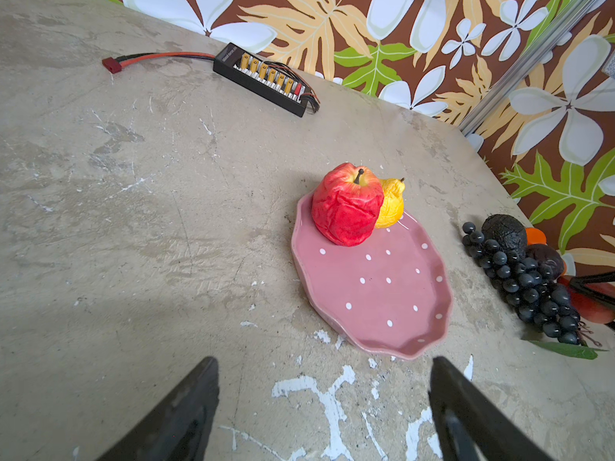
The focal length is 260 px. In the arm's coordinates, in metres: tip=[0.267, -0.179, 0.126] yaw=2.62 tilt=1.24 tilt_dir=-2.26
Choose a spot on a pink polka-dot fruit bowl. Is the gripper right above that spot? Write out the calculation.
Pink polka-dot fruit bowl: at (377, 288)
Spot straight below the gripper: (247, 418)
Error right in the image: about 0.111 m
Error up in the image: about 0.109 m
Image right, in the arm's axes = (cos(yaw), sin(yaw)) = (cos(2.62), sin(2.62)) = (-0.867, 0.498)
Image up, in the arm's axes = (-sin(yaw), cos(yaw)) = (-0.498, -0.867)
Move = error right * image right + error up * image up = 0.111 * (-0.867, 0.498) + 0.109 * (-0.498, -0.867) = (-0.151, -0.039) m
Goal = tip + move = (0.267, -0.179) + (-0.151, -0.039) = (0.116, -0.218) m
Distance to move = sqrt((-0.151)^2 + (-0.039)^2) = 0.156 m
Lined up (within 0.02 m)? 0.156 >= 0.02, so no
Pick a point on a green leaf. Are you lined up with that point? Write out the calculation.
Green leaf: at (569, 349)
Spot straight below the gripper: (247, 418)
Error right in the image: about 0.380 m
Error up in the image: about 0.083 m
Image right, in the arm's axes = (cos(yaw), sin(yaw)) = (cos(2.62), sin(2.62)) = (-0.867, 0.498)
Image up, in the arm's axes = (-sin(yaw), cos(yaw)) = (-0.498, -0.867)
Move = error right * image right + error up * image up = 0.380 * (-0.867, 0.498) + 0.083 * (-0.498, -0.867) = (-0.371, 0.117) m
Goal = tip + move = (0.267, -0.179) + (-0.371, 0.117) = (-0.104, -0.062) m
Distance to move = sqrt((-0.371)^2 + 0.117^2) = 0.389 m
Lined up (within 0.02 m)? 0.389 >= 0.02, so no
